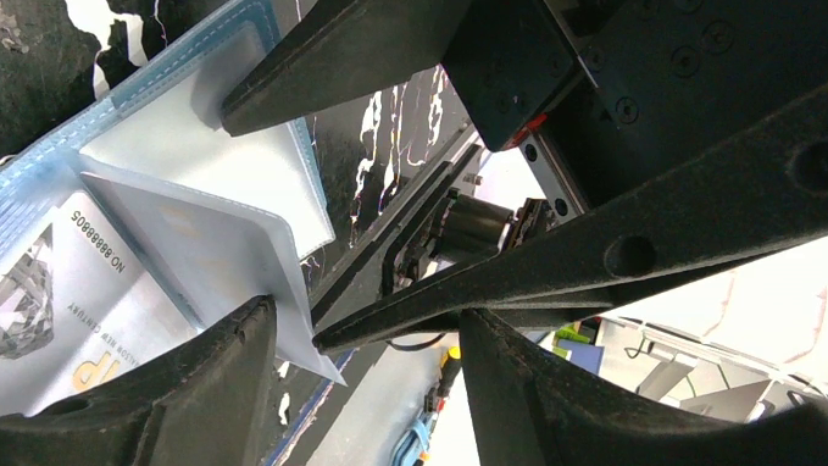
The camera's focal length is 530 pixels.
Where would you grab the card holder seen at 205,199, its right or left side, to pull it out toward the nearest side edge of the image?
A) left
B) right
A

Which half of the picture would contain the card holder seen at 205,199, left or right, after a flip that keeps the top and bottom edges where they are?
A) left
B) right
B

